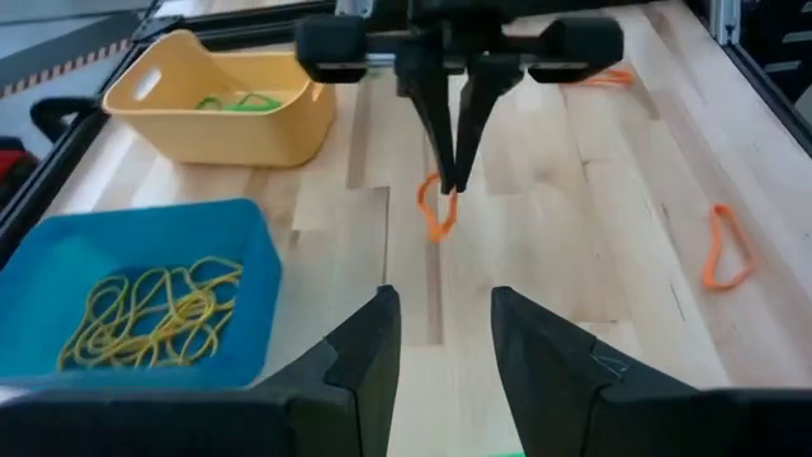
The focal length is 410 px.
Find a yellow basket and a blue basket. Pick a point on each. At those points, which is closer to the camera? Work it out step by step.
Yellow basket: at (179, 75), depth ≈ 45.7 cm
Blue basket: at (78, 248), depth ≈ 33.2 cm
Depths: 33.2 < 45.7
Answer: blue basket
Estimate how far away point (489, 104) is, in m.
0.24
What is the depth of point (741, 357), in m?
0.26
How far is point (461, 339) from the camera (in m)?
0.29
